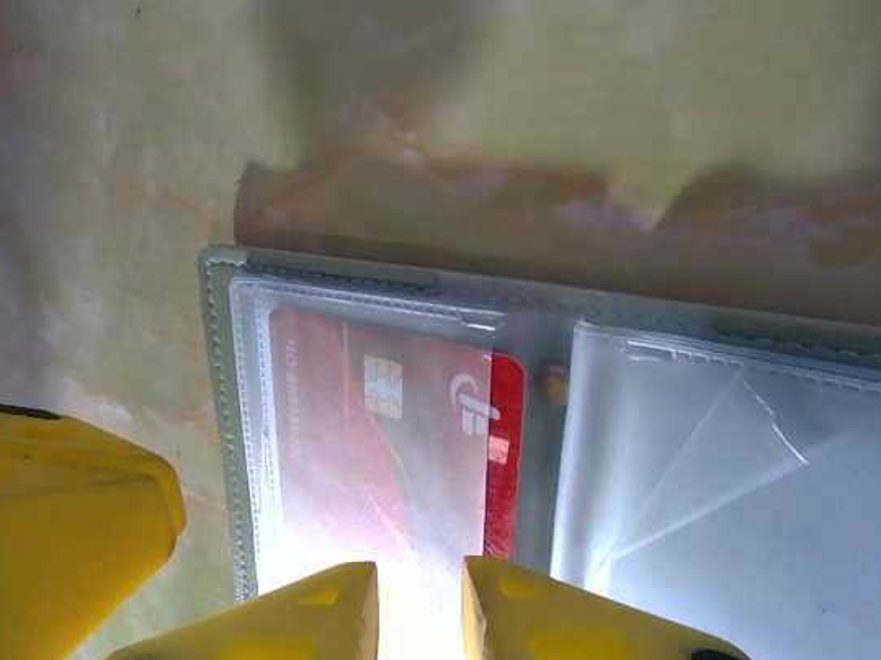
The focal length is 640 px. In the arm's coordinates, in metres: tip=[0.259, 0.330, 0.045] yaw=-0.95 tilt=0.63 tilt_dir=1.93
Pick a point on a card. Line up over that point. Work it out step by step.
Card: pixel (373, 440)
Where the gripper would land: (500, 513)
Error right in the image ≈ -0.027 m
Error up in the image ≈ 0.007 m
Image right, in the arm's axes = (cos(yaw), sin(yaw)) = (cos(-0.95), sin(-0.95)) = (0.582, -0.813)
Image up, in the arm's axes = (-sin(yaw), cos(yaw)) = (0.813, 0.582)
Move = error right × image right + error up × image up = -0.027 × (0.582, -0.813) + 0.007 × (0.813, 0.582) = (-0.010, 0.026) m
New position = tip + move = (0.259, 0.330) + (-0.010, 0.026) = (0.249, 0.356) m
Length of the move = √((-0.010)² + 0.026²) = 0.028 m
Lined up before moving (within 0.02 m)? 0.028 ≥ 0.02, so no
